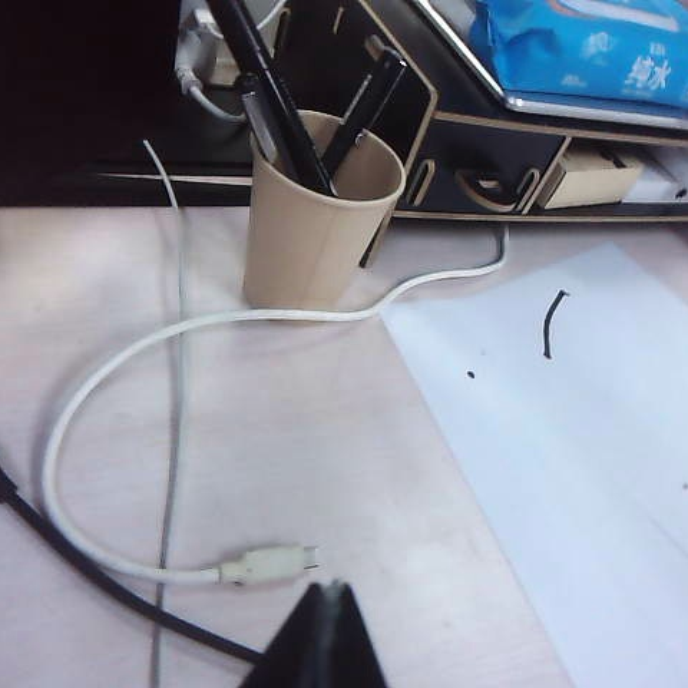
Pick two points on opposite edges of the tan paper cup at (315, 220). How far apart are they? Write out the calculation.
True size ~ 6.3 cm
Edges: (250, 217), (380, 223)
Size in pixels = sqrt((380 - 250)**2 + (223 - 217)**2) = 130 px
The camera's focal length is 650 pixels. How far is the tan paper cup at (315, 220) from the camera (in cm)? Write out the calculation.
Distance from the camera = focal length * true size / size in pixels = 650 * 6.3 / 130 = 31.5 cm
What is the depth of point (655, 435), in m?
0.399
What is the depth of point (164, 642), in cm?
23.2
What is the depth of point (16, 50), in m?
0.244
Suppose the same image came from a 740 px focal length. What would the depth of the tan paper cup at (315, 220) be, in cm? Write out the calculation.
Distance from the camera = focal length * true size / size in pixels = 740 * 6.3 / 130 = 35.9 cm
